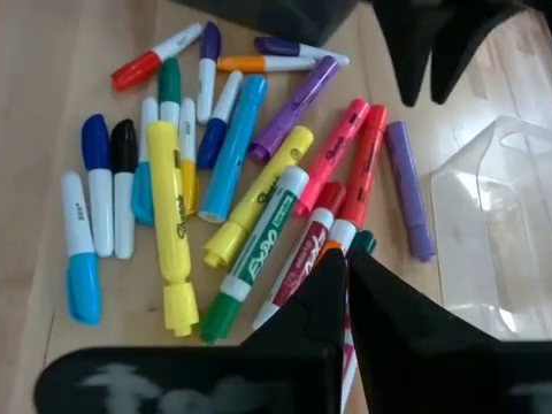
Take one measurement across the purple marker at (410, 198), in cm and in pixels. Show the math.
Physical size ≈ 12.2 cm
Edges: (393, 122), (425, 261)
Size in pixels = √((425 − 393)² + (261 − 122)²) = 143 px
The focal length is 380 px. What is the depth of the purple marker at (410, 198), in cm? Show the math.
Distance = focal length × physical size / size in pixels = 380 × 12.2 / 143 = 32.4 cm
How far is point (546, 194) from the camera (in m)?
0.410
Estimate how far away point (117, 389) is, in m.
0.035
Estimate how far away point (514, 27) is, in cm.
51.6
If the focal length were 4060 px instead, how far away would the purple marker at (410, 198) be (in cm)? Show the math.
Distance = focal length × physical size / size in pixels = 4060 × 12.2 / 143 = 346.4 cm
